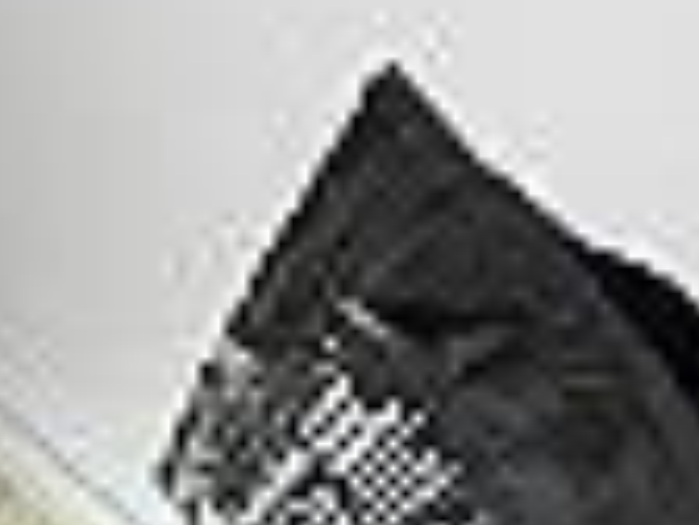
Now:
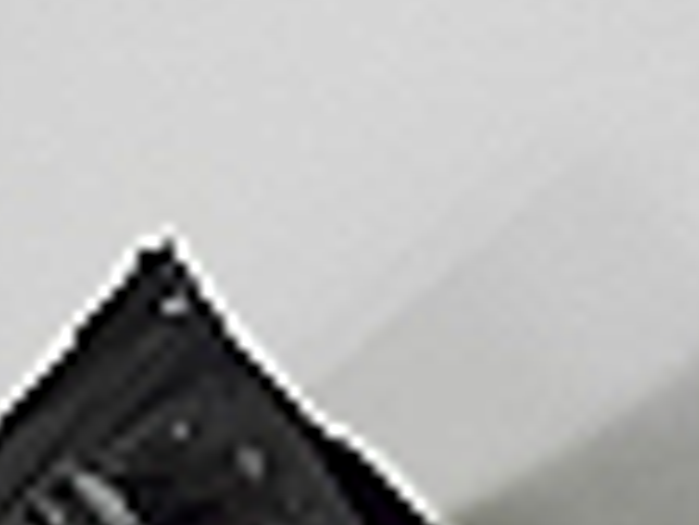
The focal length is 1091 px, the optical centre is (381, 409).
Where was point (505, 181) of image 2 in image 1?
out of view
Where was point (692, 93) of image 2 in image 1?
out of view
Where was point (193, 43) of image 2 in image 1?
out of view
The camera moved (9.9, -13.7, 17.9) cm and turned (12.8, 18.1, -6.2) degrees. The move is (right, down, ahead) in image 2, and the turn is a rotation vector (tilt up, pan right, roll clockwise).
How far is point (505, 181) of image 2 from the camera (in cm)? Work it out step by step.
Match in image 1: out of view, so can't triangulate
Estimated depth ~ 33.2 cm
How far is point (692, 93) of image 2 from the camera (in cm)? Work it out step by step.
Match in image 1: out of view, so can't triangulate
Estimated depth ~ 29.9 cm
